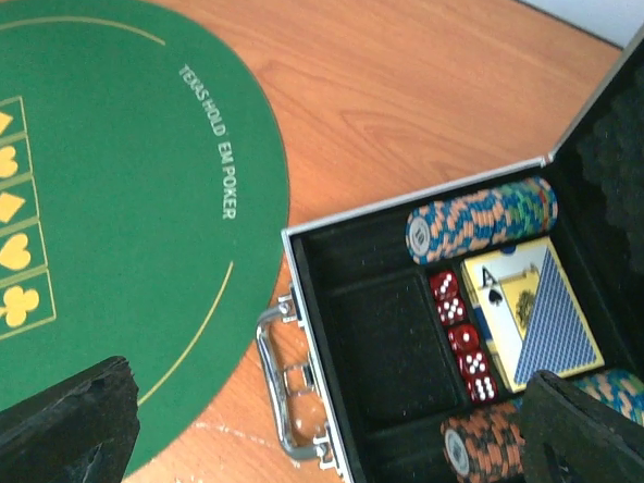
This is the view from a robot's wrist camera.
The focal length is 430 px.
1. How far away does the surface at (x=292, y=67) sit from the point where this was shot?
395 millimeters
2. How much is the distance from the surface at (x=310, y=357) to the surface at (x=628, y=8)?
398 millimeters
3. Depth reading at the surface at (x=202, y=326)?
323 millimeters
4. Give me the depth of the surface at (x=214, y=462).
296 millimeters
